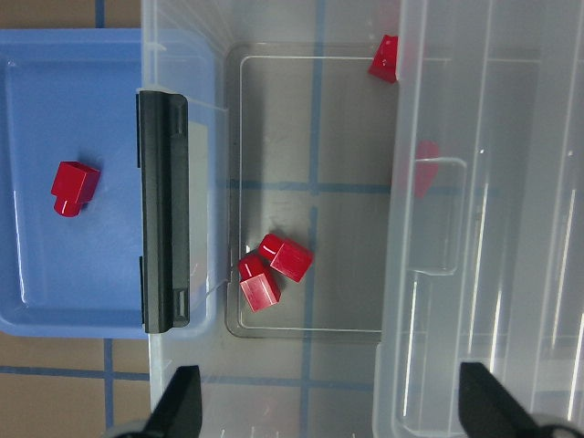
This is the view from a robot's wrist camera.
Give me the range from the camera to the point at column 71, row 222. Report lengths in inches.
18.9
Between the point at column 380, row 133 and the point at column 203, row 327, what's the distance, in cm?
27.2
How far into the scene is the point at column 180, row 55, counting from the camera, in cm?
32.6
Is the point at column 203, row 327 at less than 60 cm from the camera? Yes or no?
Yes.
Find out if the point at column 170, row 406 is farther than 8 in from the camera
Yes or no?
No.
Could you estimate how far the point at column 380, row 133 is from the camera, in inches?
17.9
